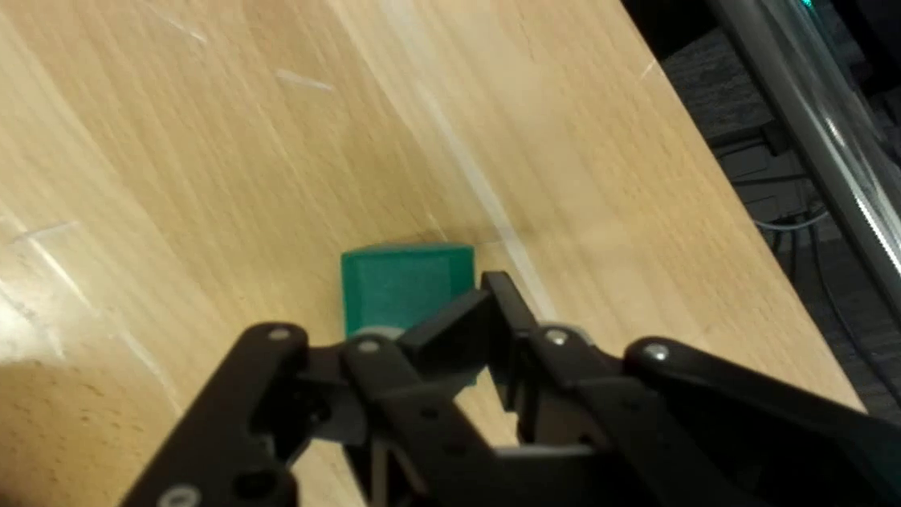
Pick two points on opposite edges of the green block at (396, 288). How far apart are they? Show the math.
Physical size ~ 3.8 cm
Opposite edges: (342, 292), (473, 284)
Size in the image = sqrt((473 - 342)**2 + (292 - 284)**2) = 131 px
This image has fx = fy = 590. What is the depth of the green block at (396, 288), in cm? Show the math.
Depth = focal length * physical size / size in the image = 590 * 3.8 / 131 = 17.1 cm
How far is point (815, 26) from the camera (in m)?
0.207
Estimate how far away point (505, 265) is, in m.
0.195
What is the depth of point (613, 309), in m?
0.196
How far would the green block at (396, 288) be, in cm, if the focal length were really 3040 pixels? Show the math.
Depth = focal length * physical size / size in the image = 3040 * 3.8 / 131 = 88.2 cm
